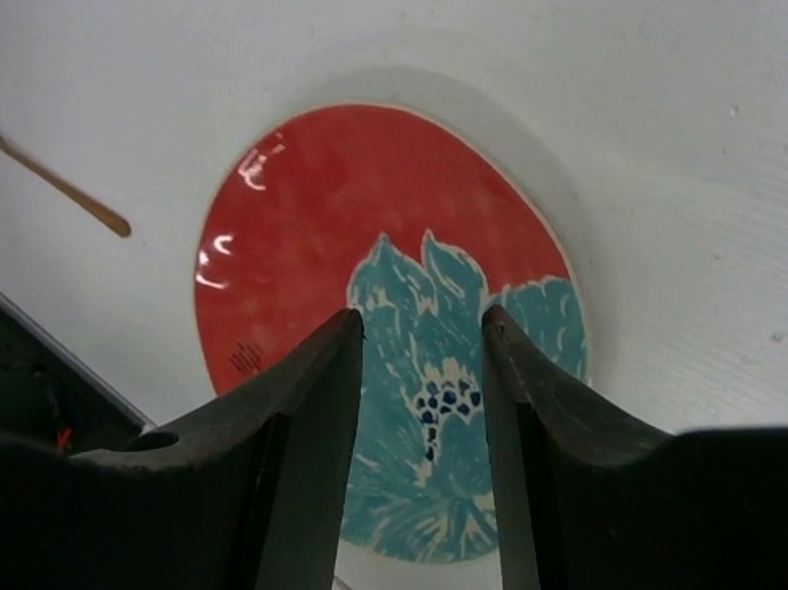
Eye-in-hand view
Compared with the jaws, the plate at pixel (363, 209) is off to the left.
The along-axis distance from the fingertips to the plate at pixel (363, 209) works out to 0.11m.
